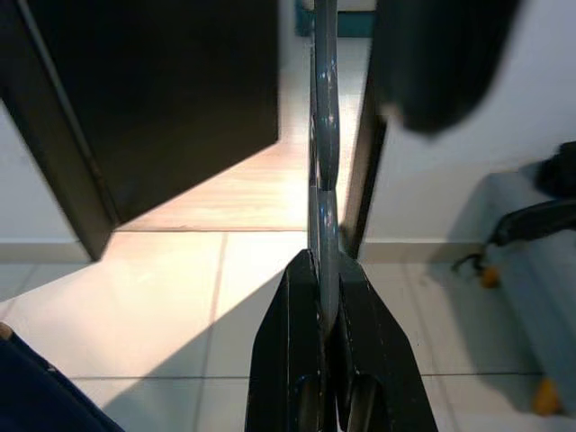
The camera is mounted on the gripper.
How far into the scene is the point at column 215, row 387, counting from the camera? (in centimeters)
86.9
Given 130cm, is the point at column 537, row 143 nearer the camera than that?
yep
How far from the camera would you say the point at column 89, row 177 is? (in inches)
42.1
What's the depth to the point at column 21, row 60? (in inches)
31.8
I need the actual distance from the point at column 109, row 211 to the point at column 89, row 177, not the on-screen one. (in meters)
0.150
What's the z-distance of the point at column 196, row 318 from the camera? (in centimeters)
99.4
